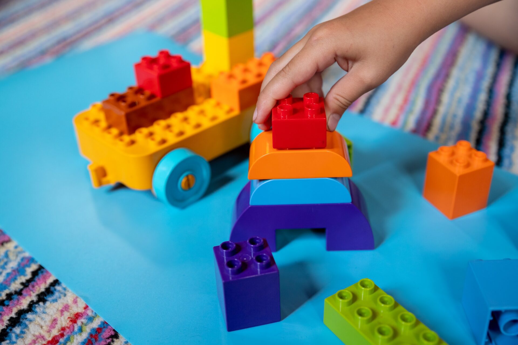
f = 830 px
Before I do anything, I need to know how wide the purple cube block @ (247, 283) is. 3.3 cm
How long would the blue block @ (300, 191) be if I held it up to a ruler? 5.9 cm
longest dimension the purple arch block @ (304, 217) 8.4 cm
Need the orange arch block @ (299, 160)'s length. 5.8 cm
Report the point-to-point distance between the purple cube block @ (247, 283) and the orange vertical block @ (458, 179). 15.6 cm
